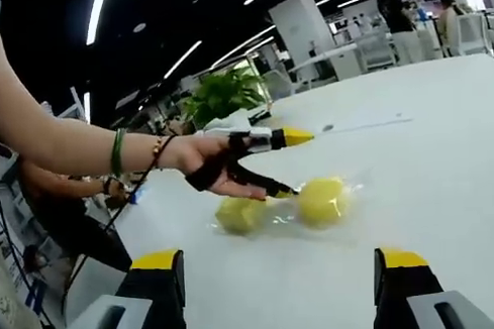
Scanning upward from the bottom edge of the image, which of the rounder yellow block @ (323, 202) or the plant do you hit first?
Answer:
the rounder yellow block
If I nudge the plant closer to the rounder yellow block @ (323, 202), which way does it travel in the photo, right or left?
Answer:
right
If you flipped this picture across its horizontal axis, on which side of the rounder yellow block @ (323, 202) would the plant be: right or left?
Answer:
left
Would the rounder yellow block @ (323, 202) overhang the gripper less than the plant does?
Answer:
yes
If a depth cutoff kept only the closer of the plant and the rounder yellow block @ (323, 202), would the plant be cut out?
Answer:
yes
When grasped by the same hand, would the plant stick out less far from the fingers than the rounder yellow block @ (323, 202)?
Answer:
no
